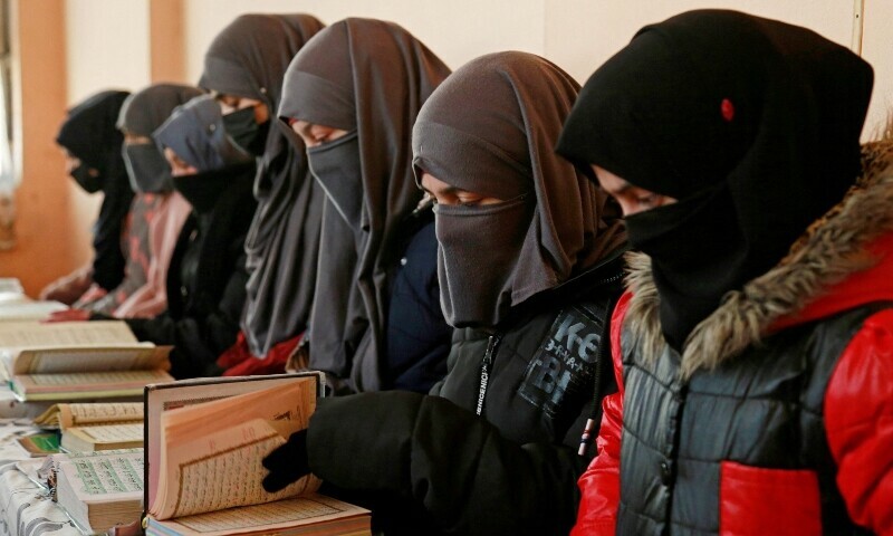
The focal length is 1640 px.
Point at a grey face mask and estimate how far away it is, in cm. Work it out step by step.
Location: (479, 259)
Edge pixels: (464, 326), (491, 204)
Apparent span = √((491 - 464)² + (326 - 204)²) = 125 px
True span ≈ 16.5 cm
Distance = focal length × true span / apparent span = 1640 × 16.5 / 125 = 216.5 cm
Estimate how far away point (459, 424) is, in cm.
192.1
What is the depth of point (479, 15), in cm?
293.0
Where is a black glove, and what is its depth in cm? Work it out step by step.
Location: (287, 462)
Edge pixels: (268, 490), (306, 430)
Apparent span = √((306 - 268)² + (490 - 430)²) = 71 px
True span ≈ 8.3 cm
Distance = focal length × true span / apparent span = 1640 × 8.3 / 71 = 191.7 cm
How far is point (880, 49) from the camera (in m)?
2.063
